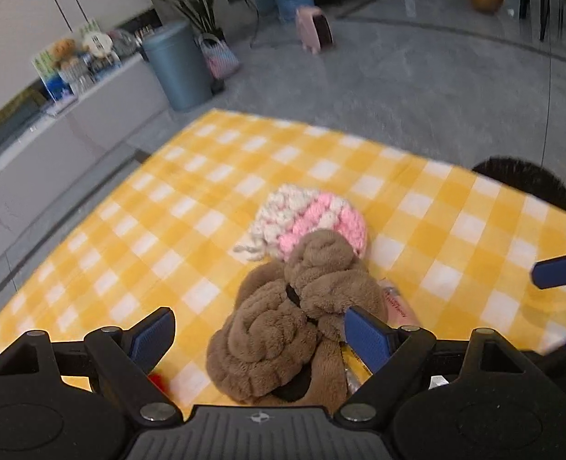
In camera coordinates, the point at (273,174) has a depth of 375 millimeters.
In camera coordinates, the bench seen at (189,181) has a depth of 410 millimeters.
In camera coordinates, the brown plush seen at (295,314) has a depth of 204 millimeters.
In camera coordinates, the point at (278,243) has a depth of 269 millimeters.
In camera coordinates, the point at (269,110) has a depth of 1298 millimeters.
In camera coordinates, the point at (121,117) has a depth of 1424 millimeters.
